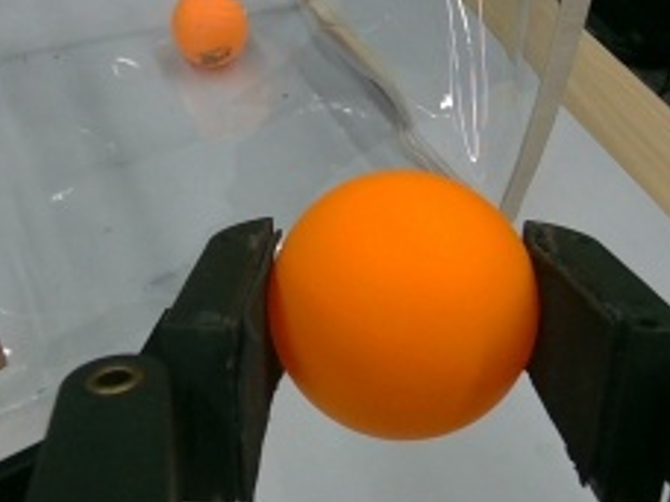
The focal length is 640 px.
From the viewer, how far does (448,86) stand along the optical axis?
366 millimetres

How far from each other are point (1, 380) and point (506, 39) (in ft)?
1.12

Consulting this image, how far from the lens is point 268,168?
313 millimetres

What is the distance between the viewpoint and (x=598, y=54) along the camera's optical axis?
444mm

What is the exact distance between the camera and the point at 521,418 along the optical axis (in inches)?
10.05

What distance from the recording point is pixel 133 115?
322 mm

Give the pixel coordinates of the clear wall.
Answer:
(210, 24)

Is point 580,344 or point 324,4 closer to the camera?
point 580,344

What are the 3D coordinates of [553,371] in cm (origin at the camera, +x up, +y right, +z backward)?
(-1.7, 3.0, -8.8)

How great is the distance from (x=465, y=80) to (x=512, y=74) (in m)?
0.03

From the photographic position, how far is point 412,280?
0.07m

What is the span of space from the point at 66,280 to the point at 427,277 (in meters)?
0.23

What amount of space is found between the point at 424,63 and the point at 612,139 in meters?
0.13

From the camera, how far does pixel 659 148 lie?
1.292 feet

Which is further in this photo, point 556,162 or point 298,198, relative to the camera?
point 556,162

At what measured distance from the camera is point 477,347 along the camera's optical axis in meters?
0.07

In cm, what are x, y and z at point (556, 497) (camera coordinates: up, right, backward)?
(-9.2, 8.3, -23.8)

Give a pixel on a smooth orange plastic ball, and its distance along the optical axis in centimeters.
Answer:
(401, 303), 7.1 centimeters

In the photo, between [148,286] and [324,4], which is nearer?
[148,286]
